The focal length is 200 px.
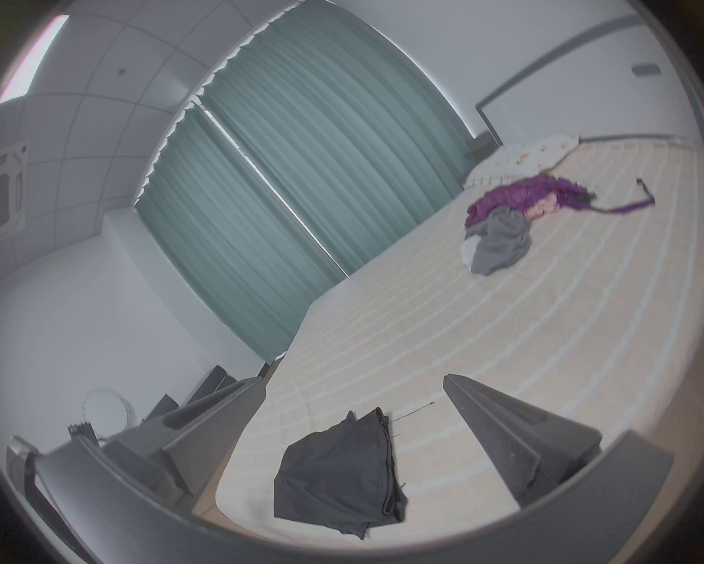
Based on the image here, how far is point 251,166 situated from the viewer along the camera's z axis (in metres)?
1.51

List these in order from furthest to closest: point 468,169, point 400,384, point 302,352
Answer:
point 468,169 > point 302,352 > point 400,384

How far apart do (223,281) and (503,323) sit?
242.4 centimetres

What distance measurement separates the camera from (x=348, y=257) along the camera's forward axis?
5.884 ft

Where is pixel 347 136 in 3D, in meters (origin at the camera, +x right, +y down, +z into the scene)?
(-0.033, -1.174, 1.394)

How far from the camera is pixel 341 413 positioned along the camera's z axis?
0.45 m

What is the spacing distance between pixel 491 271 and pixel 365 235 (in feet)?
4.32

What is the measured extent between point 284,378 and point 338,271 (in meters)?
1.17

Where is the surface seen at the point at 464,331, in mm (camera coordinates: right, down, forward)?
(255, 113, 410)

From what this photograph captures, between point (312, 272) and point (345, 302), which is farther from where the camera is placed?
point (312, 272)

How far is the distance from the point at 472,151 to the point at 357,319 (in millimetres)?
1712

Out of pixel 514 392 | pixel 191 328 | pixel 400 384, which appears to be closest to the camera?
pixel 514 392

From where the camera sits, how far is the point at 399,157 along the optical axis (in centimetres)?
144.0

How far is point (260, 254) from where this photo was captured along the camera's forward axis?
185.3cm

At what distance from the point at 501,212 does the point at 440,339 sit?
0.40 metres

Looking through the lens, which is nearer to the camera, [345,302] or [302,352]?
[302,352]

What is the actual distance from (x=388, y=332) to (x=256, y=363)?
2.30 meters

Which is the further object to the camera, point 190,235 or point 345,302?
point 190,235

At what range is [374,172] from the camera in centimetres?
149.7

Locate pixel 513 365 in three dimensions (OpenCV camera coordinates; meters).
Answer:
(0.278, 0.142, 0.269)

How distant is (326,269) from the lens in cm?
185.1

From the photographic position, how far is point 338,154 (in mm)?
1454

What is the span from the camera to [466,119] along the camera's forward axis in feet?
4.03
